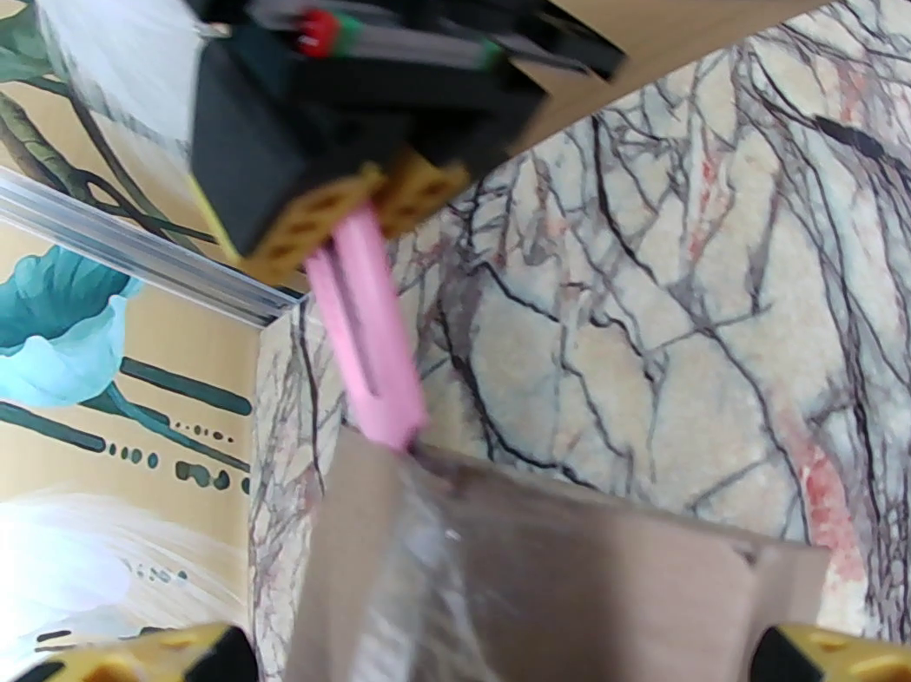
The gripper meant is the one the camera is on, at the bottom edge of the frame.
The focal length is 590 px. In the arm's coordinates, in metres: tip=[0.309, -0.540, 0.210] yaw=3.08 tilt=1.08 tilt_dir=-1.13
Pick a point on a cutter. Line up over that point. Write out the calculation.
Cutter: pixel (369, 334)
Where the gripper would land: (761, 606)
Error right in the image ≈ -0.033 m
Error up in the image ≈ 0.071 m
Image right, in the arm's axes = (cos(yaw), sin(yaw)) = (cos(3.08), sin(3.08)) = (-0.998, 0.062)
Image up, in the arm's axes = (-sin(yaw), cos(yaw)) = (-0.062, -0.998)
Move = error right × image right + error up × image up = -0.033 × (-0.998, 0.062) + 0.071 × (-0.062, -0.998) = (0.029, -0.073) m
Target = tip + move = (0.309, -0.540) + (0.029, -0.073) = (0.338, -0.613) m
Distance to move = √(0.029² + (-0.073)²) = 0.079 m
Already lined up (within 0.02 m)? 0.079 ≥ 0.02, so no
